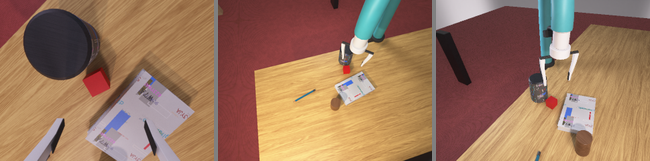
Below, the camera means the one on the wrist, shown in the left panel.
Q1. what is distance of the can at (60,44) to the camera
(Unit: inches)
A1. 6 inches

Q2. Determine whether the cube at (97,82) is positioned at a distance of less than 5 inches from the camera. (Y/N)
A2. N

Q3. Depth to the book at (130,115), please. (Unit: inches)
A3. 11 inches

